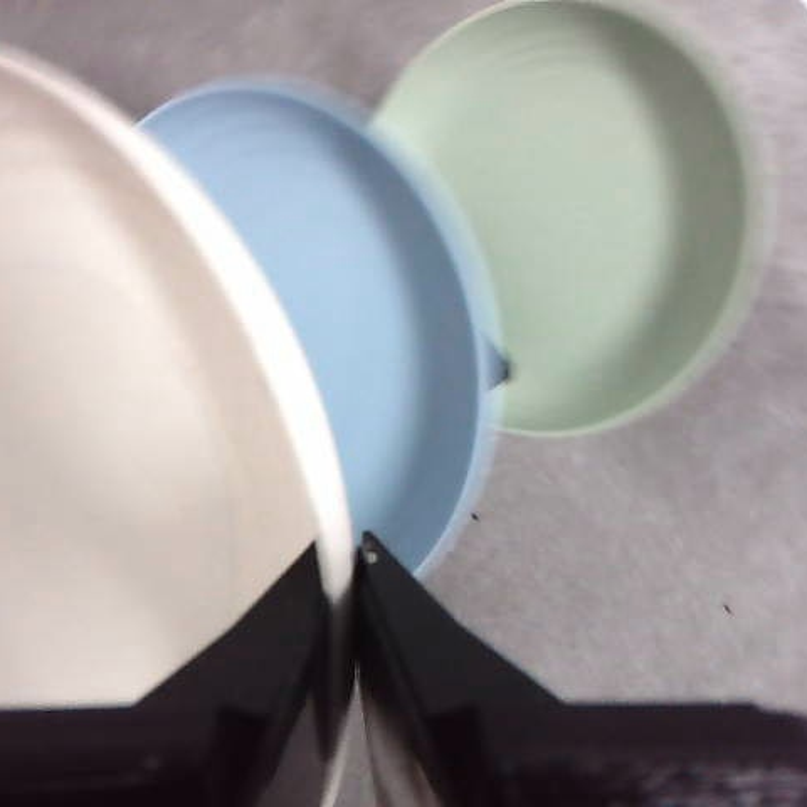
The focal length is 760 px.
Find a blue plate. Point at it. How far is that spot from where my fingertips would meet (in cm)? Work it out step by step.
Where the fingertips would meet: pixel (345, 559), depth ≈ 13.3 cm
Blue plate: pixel (363, 253), depth ≈ 27.5 cm
Forward = object depth − fingertip depth = 27.5 − 13.3 = 14.2 cm
Right of the fingertips ≈ 0.7 cm
Down from the fingertips ≈ -8.2 cm
Straight-line distance = √(forward² + right² + down²) = √(14.2² + 0.7² + (-8.2)²) = 16.4 cm
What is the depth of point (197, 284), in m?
0.150
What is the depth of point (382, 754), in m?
0.098
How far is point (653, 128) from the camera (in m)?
0.330
